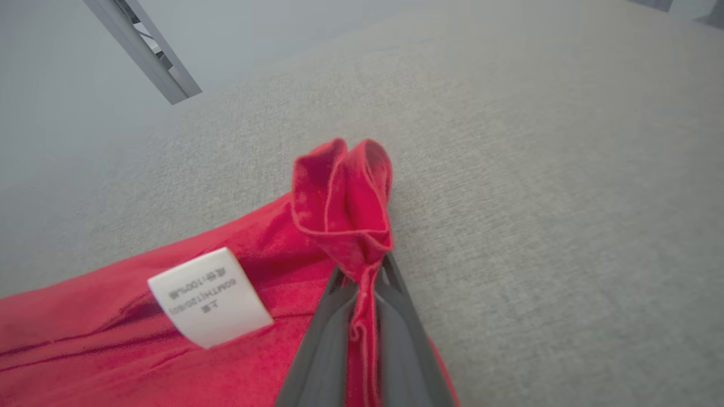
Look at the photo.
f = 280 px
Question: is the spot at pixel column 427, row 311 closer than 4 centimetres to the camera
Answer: No

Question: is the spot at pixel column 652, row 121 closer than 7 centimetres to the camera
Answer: No

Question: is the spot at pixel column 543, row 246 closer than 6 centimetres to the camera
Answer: No

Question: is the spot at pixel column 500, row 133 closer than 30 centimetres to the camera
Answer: Yes

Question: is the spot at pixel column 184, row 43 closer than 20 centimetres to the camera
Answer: No

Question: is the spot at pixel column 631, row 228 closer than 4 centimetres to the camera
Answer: No

